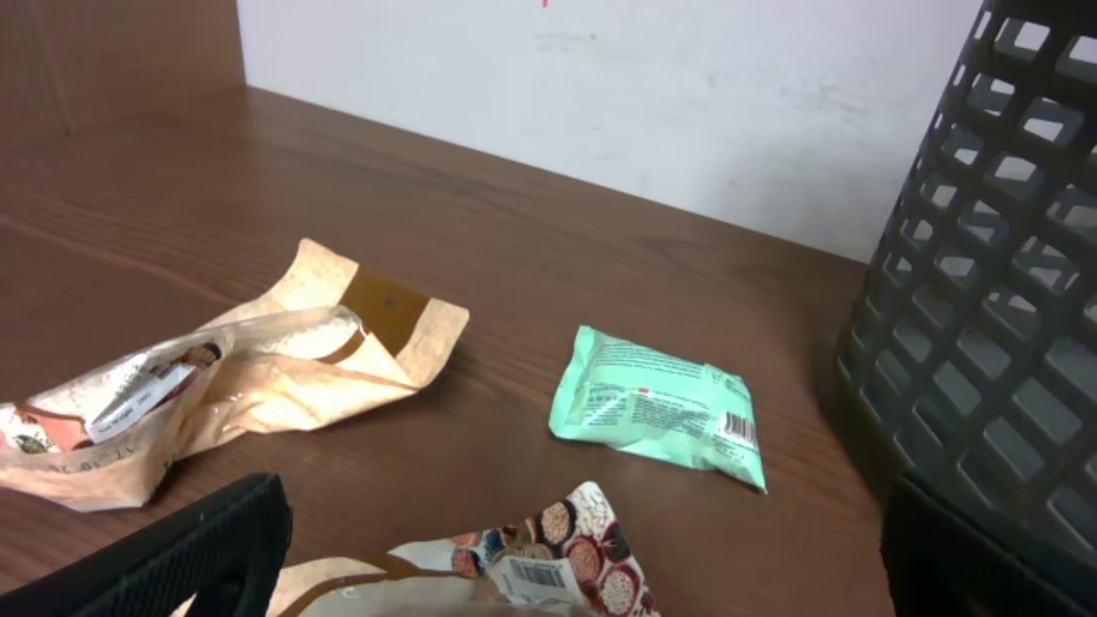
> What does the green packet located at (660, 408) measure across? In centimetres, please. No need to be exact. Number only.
6
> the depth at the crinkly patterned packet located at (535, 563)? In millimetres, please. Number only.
245
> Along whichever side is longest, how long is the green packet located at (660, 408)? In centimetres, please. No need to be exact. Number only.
11
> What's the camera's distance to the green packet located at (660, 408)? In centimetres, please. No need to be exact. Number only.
30
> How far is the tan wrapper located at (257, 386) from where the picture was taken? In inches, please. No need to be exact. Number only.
11
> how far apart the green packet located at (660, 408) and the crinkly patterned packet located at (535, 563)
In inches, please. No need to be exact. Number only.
4
